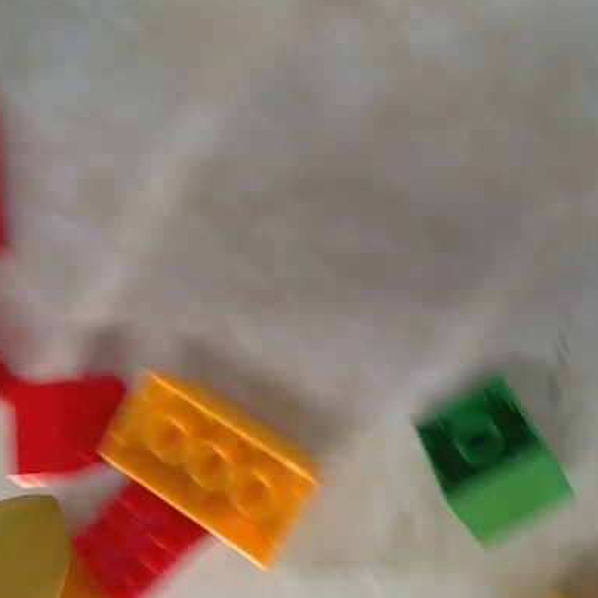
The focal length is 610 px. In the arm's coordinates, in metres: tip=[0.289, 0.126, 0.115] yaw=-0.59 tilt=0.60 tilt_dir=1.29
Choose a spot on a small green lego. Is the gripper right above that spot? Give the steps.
Small green lego: at (495, 458)
Going straight down, the gripper lands at: (422, 448)
Gap right in the image: about 0.021 m
Gap up in the image: about -0.001 m
Image right, in the arm's axes = (cos(yaw), sin(yaw)) = (cos(-0.59), sin(-0.59)) = (0.831, -0.556)
Image up, in the arm's axes = (-sin(yaw), cos(yaw)) = (0.556, 0.831)
Move = gap right * image right + gap up * image up = 0.021 * (0.831, -0.556) + (-0.001) * (0.556, 0.831) = (0.017, -0.013) m
New position = tip + move = (0.289, 0.126) + (0.017, -0.013) = (0.306, 0.113) m
Distance to move = sqrt(0.017^2 + (-0.013)^2) = 0.021 m
Lined up (within 0.02 m)? 0.021 >= 0.02, so no
